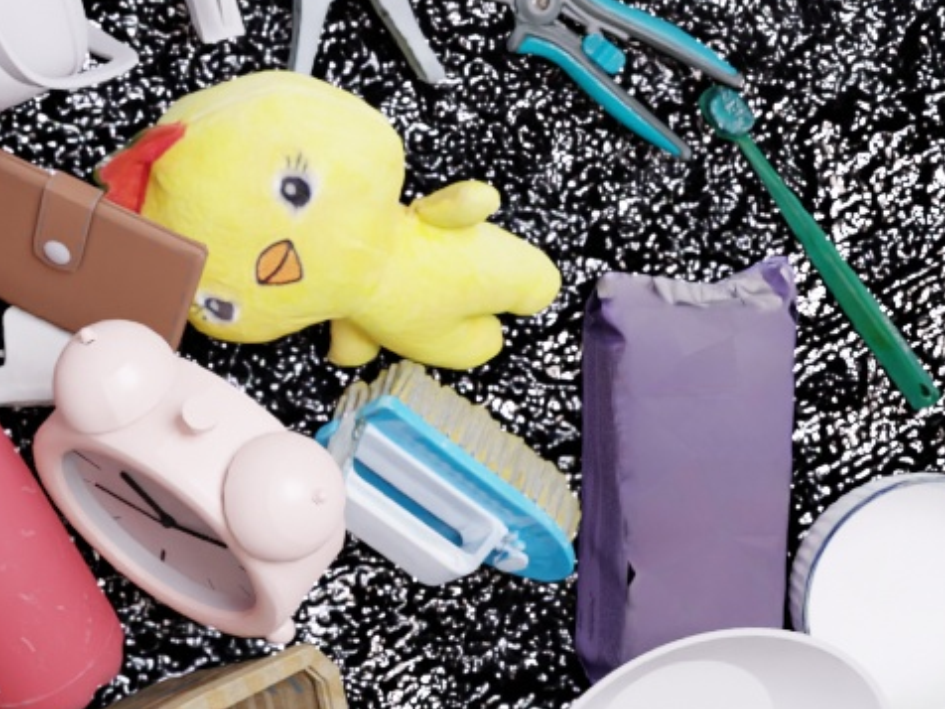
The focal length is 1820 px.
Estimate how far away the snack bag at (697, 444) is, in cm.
85.2
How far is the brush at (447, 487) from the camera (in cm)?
82.8
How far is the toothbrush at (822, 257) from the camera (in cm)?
85.7
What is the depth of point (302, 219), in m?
0.745
